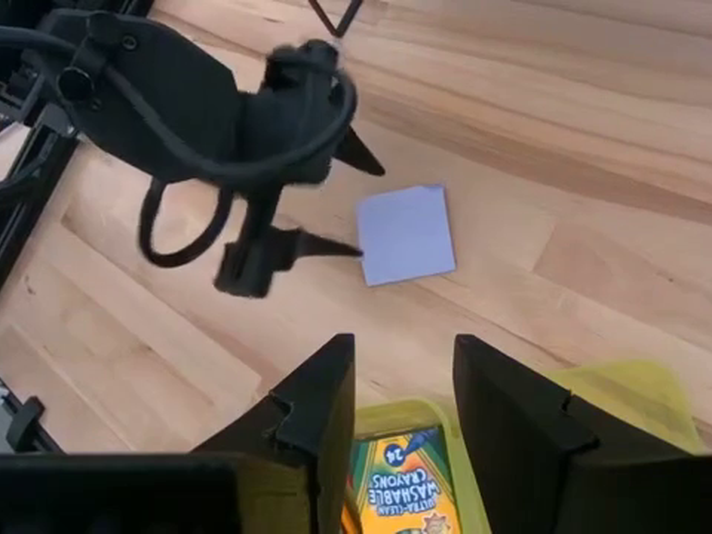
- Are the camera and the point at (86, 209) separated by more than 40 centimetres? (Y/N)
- Y
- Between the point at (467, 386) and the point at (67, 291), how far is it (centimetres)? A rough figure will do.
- Around 60 centimetres
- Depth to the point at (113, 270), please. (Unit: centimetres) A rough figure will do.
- Around 55 centimetres
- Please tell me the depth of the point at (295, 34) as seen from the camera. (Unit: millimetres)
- Around 513 millimetres
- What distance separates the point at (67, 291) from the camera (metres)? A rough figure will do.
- Around 0.57 metres
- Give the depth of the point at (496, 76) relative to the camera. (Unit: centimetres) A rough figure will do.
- Around 41 centimetres
